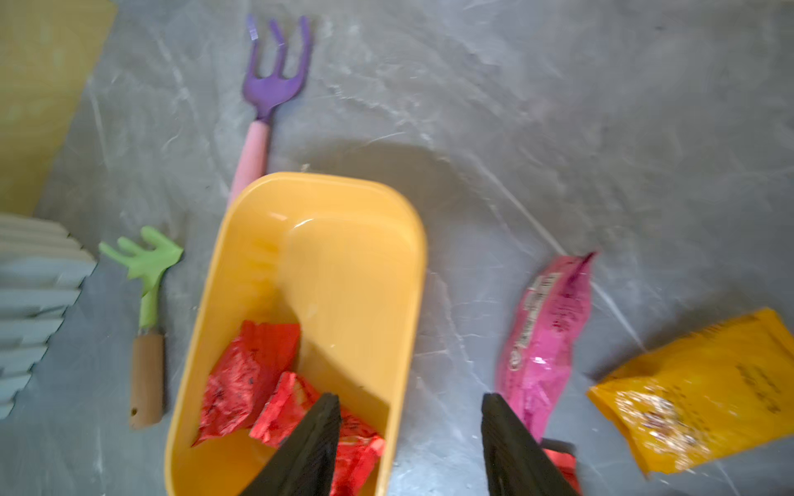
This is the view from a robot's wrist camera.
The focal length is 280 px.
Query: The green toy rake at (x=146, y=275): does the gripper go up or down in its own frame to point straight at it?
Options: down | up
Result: down
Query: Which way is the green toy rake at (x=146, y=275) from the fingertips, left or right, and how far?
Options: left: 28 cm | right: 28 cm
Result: left: 28 cm
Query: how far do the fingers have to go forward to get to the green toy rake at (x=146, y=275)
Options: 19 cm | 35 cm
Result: 19 cm
